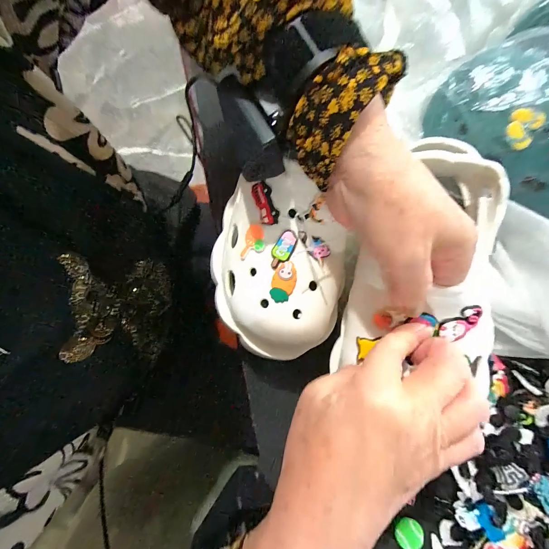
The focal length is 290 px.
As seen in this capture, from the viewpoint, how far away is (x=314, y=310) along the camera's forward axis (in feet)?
0.74

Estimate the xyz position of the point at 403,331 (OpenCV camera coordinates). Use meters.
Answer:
(0.086, 0.038, 0.196)

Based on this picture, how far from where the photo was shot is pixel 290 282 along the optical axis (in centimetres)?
22.1

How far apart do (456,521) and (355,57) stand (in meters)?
0.36

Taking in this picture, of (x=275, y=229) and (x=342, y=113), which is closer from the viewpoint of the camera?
(x=342, y=113)

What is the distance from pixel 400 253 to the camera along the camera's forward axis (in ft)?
0.51

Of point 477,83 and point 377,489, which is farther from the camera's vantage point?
point 477,83

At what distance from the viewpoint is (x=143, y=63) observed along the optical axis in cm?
129.0

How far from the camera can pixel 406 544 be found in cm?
25.6

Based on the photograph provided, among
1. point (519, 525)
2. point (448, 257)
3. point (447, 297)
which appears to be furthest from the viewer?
point (519, 525)

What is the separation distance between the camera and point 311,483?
14.6 centimetres

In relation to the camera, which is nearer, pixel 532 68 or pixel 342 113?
pixel 342 113

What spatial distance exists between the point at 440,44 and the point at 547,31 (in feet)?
0.27

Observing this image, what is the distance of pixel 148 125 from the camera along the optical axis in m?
1.32

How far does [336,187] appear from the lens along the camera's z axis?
17.9 centimetres

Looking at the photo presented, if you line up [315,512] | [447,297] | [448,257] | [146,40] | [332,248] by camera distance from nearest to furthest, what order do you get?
[315,512]
[448,257]
[447,297]
[332,248]
[146,40]

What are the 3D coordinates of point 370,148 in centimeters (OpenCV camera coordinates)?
(5.0, -6.6, 15.4)

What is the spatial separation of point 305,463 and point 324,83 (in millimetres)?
198

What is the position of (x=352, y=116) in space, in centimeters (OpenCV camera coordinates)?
(4.0, -8.1, 15.0)

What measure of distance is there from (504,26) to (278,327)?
365 mm

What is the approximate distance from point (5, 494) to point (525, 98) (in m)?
0.45

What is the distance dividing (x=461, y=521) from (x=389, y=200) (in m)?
0.29

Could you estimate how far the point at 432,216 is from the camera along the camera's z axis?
15.1cm
